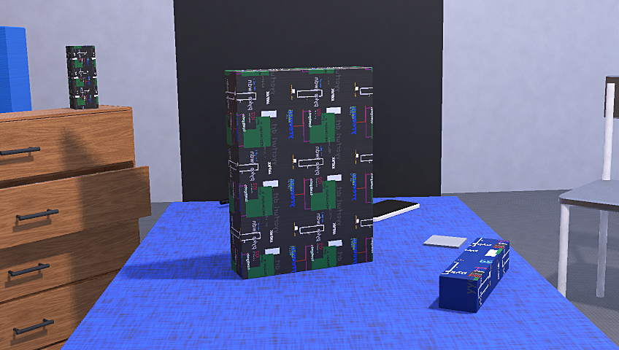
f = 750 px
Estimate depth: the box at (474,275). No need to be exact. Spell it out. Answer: ninety-one centimetres
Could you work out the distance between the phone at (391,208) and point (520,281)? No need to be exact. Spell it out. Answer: forty-four centimetres
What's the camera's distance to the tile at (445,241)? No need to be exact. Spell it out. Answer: one hundred twenty-one centimetres
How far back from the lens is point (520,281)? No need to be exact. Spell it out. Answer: one hundred one centimetres
